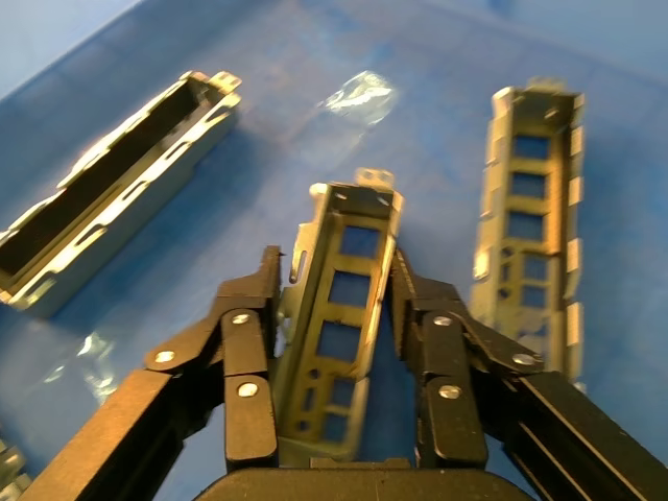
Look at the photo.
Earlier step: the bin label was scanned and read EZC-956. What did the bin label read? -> It read EZC-956.
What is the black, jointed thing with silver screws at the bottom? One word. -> Gripper
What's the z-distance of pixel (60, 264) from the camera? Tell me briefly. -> Roughly 0.181 m from the viewpoint.
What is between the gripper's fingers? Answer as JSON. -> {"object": "long bracket with rectangular cutouts"}
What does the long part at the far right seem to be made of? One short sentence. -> It seems to be made of metal.
